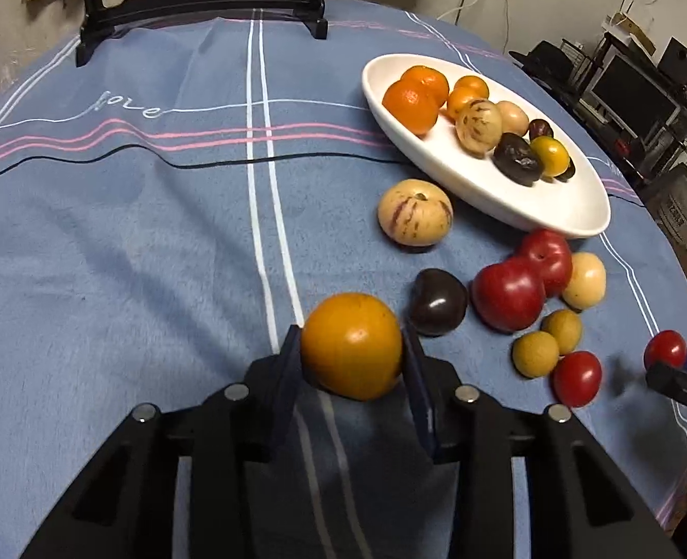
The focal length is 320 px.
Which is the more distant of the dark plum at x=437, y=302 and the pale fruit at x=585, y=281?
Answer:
the pale fruit
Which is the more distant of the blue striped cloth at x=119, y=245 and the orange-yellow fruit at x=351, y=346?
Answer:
the blue striped cloth
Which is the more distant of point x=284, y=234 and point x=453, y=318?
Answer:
point x=284, y=234
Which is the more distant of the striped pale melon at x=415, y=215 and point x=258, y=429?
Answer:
the striped pale melon at x=415, y=215
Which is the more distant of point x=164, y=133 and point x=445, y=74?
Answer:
point x=445, y=74
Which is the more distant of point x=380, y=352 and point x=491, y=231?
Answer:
point x=491, y=231
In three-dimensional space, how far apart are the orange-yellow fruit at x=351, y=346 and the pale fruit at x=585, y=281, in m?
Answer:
0.160 m
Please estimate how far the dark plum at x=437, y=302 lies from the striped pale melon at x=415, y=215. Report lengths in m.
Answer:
0.045 m
